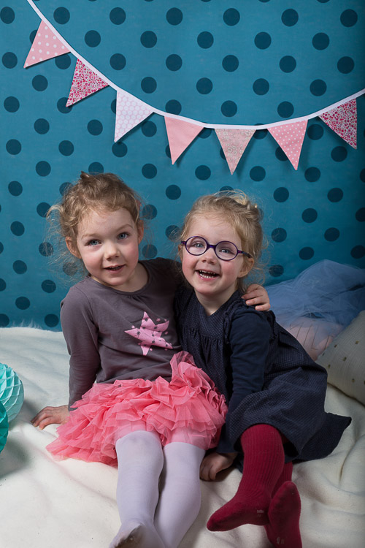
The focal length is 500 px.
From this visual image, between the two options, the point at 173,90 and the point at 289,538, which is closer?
the point at 289,538

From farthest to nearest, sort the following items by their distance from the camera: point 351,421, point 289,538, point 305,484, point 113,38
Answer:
point 113,38, point 351,421, point 305,484, point 289,538

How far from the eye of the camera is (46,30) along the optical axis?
1.75 m

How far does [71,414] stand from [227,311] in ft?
1.43

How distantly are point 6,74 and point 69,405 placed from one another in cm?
124

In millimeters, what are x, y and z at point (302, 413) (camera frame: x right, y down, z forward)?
(257, 298, 1069)

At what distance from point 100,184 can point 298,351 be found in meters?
0.62

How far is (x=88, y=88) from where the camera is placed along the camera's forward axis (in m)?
1.78

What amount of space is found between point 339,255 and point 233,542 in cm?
127

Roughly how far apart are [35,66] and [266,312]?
1256 millimetres

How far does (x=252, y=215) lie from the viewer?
3.99 feet

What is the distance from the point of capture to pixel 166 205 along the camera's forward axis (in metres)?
1.89

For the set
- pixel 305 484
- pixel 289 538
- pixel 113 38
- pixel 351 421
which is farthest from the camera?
pixel 113 38

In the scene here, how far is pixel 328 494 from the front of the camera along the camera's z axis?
1044mm

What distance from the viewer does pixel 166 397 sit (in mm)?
1091

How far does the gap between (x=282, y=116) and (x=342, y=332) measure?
788 millimetres

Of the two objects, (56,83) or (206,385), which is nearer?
(206,385)

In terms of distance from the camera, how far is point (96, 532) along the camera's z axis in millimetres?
923

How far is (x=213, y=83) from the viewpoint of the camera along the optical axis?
1.77 meters

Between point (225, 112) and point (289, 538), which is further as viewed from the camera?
point (225, 112)

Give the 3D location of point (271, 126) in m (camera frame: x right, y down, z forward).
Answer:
(0.32, -0.53, 1.79)

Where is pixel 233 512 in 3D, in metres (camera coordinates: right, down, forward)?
(0.08, 0.40, 0.83)

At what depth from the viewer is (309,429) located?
1.07 meters
